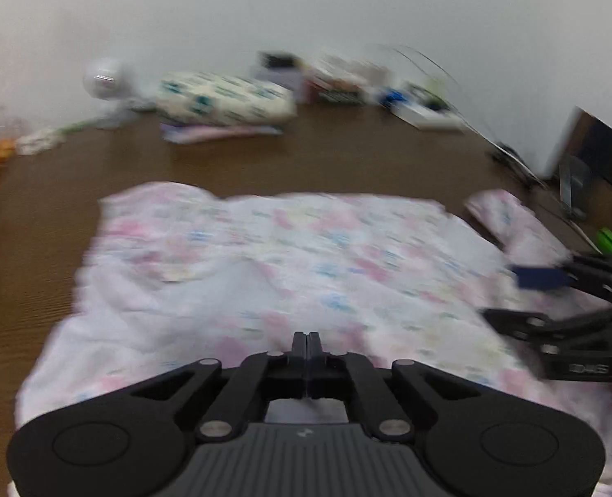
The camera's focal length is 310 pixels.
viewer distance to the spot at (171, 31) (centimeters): 46.6
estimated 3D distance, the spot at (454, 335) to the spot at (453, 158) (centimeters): 42.0
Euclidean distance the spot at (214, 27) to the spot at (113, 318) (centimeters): 59.3
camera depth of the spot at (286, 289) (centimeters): 20.6
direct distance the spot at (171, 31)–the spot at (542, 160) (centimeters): 122.9
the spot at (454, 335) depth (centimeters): 18.2
